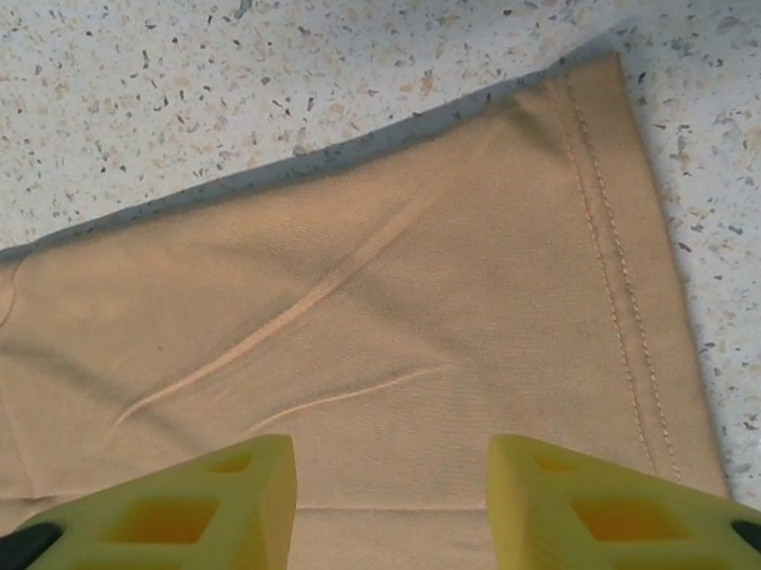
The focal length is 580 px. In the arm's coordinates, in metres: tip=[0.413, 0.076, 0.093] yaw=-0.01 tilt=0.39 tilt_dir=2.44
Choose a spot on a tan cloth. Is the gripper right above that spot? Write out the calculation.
Tan cloth: pixel (470, 286)
Spot straight below the gripper: (471, 309)
Error right in the image ≈ -0.001 m
Error up in the image ≈ 0.007 m
Image right, in the arm's axes = (cos(yaw), sin(yaw)) = (cos(-0.01), sin(-0.01)) = (1.000, -0.010)
Image up, in the arm's axes = (-sin(yaw), cos(yaw)) = (0.010, 1.000)
Move = error right · image right + error up · image up = -0.001 · (1.000, -0.010) + 0.007 · (0.010, 1.000) = (-0.001, 0.007) m
Goal = tip + move = (0.413, 0.076) + (-0.001, 0.007) = (0.412, 0.083) m
Distance to move = √((-0.001)² + 0.007²) = 0.007 m
Lined up (within 0.02 m)? 0.007 < 0.02, so yes
